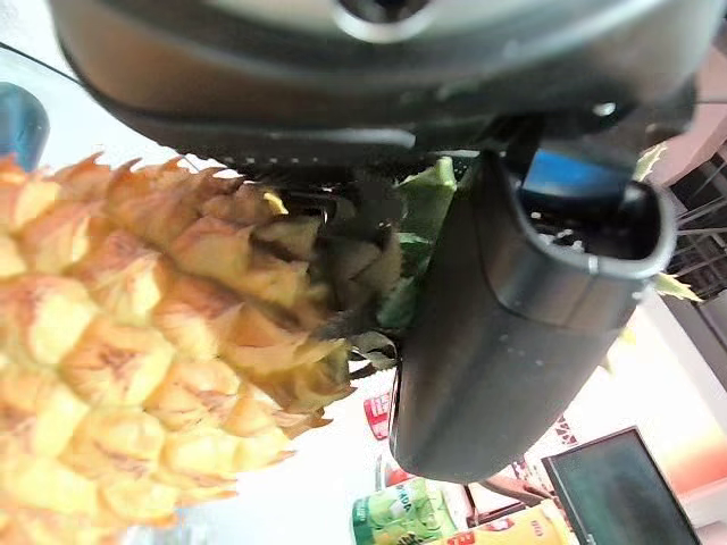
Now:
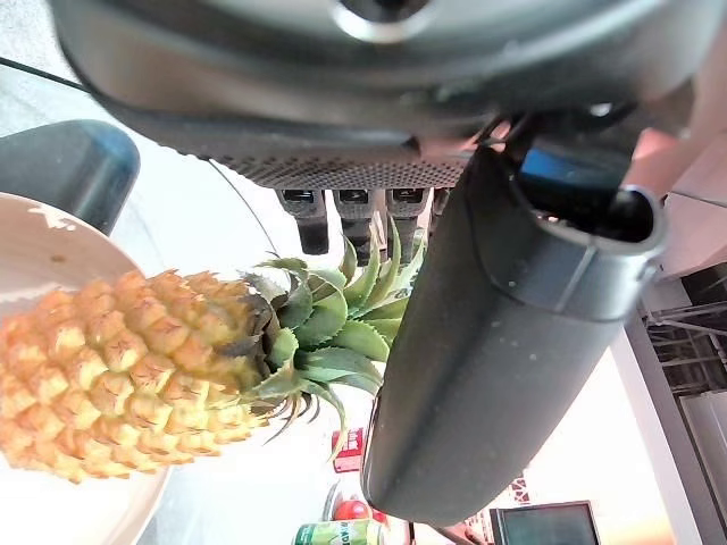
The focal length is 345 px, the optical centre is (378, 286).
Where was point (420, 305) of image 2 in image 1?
on the gripper
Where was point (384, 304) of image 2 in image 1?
hidden
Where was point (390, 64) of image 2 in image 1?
on the gripper
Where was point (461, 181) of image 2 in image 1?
on the gripper
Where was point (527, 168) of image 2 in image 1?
on the gripper
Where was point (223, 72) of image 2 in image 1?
on the gripper
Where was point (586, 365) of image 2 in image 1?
on the gripper
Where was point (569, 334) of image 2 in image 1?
on the gripper
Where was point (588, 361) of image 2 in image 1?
on the gripper
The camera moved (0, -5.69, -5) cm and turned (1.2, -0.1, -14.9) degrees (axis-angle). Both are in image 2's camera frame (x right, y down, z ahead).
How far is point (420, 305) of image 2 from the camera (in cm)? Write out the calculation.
Same point in image 1: it moves with the camera, so can't triangulate
Depth ≈ 6.8 cm
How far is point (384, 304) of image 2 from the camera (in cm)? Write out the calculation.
Same point in image 1: hidden, so can't triangulate
Depth ≈ 16.3 cm
